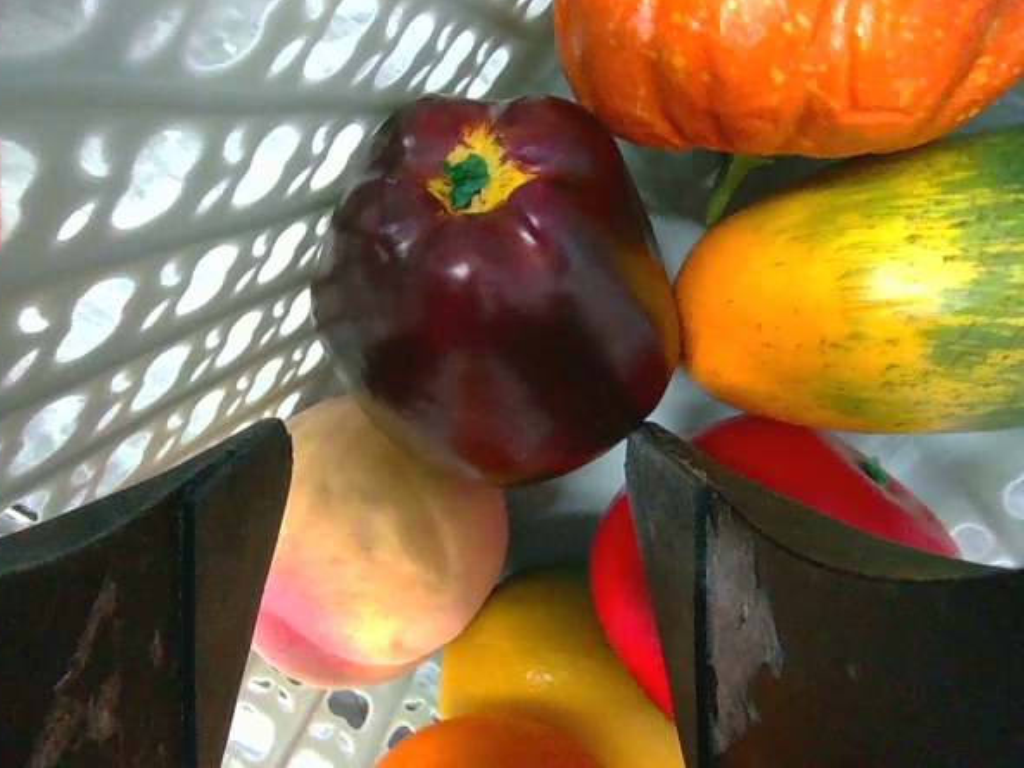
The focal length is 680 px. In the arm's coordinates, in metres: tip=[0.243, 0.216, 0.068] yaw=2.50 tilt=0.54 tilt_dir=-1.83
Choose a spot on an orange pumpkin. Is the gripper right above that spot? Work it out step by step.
Orange pumpkin: at (757, 47)
Where the gripper would land: (470, 425)
Offset right in the image ≈ 0.048 m
Offset up in the image ≈ 0.076 m
Image right, in the arm's axes = (cos(yaw), sin(yaw)) = (cos(2.50), sin(2.50)) = (-0.801, 0.598)
Image up, in the arm's axes = (-sin(yaw), cos(yaw)) = (-0.598, -0.801)
Move = offset right · image right + offset up · image up = 0.048 · (-0.801, 0.598) + 0.076 · (-0.598, -0.801) = (-0.084, -0.032) m
Goal = tip + move = (0.243, 0.216) + (-0.084, -0.032) = (0.159, 0.184) m
Length of the move = √((-0.084)² + (-0.032)²) = 0.090 m
Lined up (within 0.02 m)? 0.090 ≥ 0.02, so no
